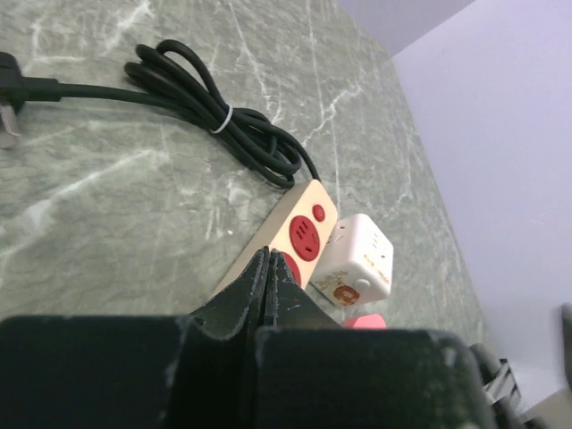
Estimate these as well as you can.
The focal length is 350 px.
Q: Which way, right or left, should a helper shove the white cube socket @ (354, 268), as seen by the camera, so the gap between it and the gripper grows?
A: right
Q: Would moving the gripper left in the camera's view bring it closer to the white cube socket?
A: no
